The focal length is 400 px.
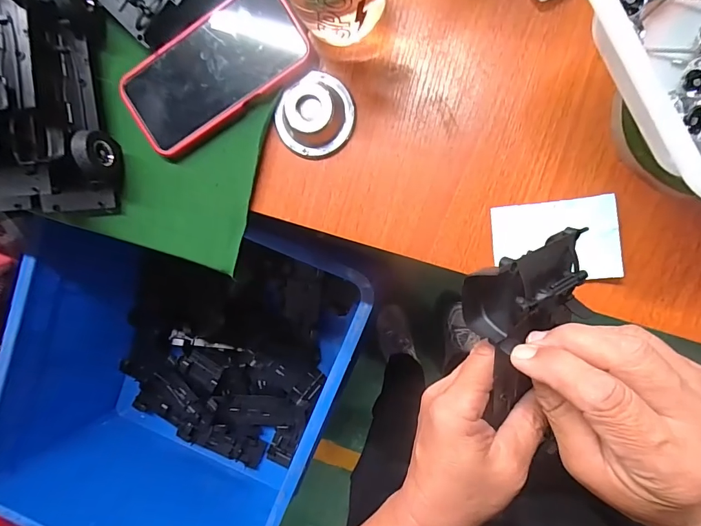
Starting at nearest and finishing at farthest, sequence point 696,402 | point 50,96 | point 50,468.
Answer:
point 696,402 → point 50,96 → point 50,468

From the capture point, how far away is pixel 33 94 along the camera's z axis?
349 millimetres

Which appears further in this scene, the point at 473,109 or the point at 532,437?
the point at 473,109

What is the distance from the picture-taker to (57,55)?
0.38 m

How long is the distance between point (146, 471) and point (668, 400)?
1.09 m

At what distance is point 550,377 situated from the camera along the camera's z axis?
0.17 m

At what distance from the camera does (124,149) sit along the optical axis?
0.40 metres

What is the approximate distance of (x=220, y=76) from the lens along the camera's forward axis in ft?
1.22

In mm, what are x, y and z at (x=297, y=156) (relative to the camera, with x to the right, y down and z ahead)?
(-46, -95, 376)

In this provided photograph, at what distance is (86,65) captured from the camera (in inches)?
14.91

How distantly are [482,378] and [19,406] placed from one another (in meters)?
0.80

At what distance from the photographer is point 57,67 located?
1.228 ft

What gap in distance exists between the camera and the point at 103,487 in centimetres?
87.0

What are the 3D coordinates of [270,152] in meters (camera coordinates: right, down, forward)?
(-0.071, -0.099, 0.380)

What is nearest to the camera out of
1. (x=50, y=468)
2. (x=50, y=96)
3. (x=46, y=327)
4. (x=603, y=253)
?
(x=603, y=253)

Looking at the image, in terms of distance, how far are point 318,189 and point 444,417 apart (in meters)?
0.24

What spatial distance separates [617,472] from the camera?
0.543 ft

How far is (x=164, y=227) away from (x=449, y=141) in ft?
0.90

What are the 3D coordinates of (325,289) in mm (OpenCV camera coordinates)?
(-47, 57, 823)

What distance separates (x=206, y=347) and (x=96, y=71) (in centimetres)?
55.0

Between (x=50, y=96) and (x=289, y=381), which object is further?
(x=289, y=381)

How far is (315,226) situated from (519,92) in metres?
0.21

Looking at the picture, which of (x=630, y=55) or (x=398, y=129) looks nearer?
(x=630, y=55)
